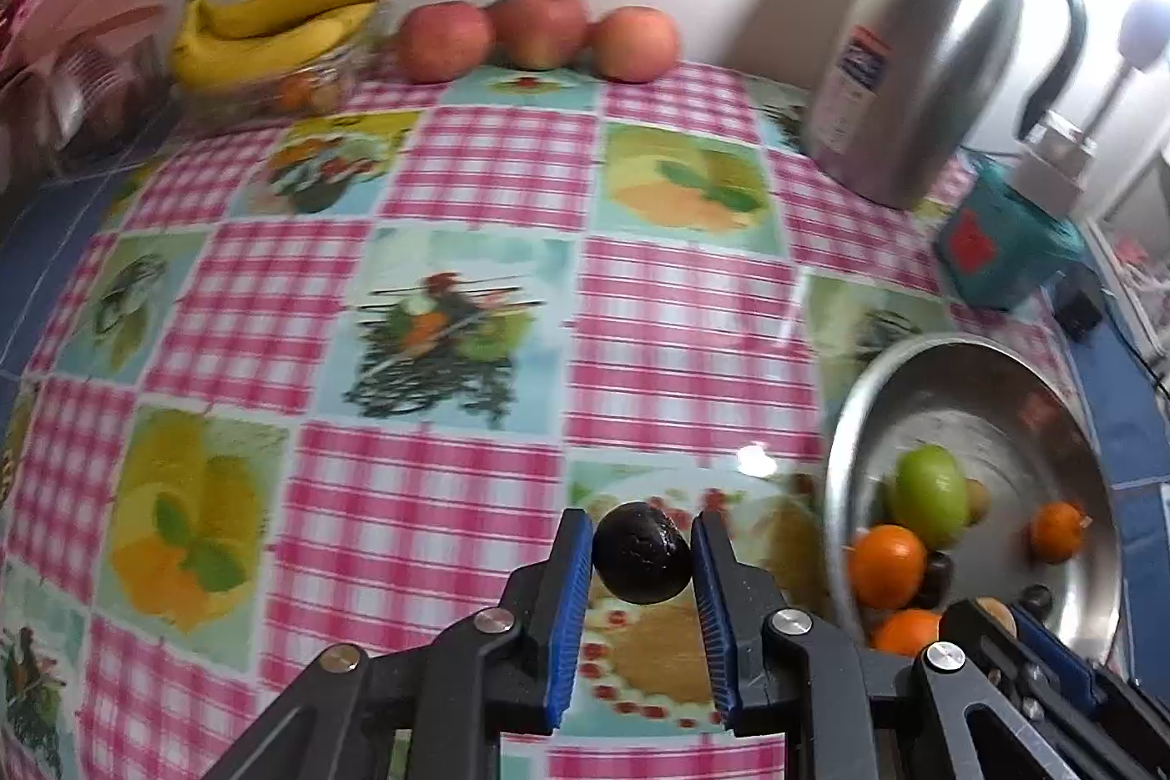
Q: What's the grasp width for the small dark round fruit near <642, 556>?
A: 2.1 cm
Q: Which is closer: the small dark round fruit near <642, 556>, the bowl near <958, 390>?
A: The small dark round fruit
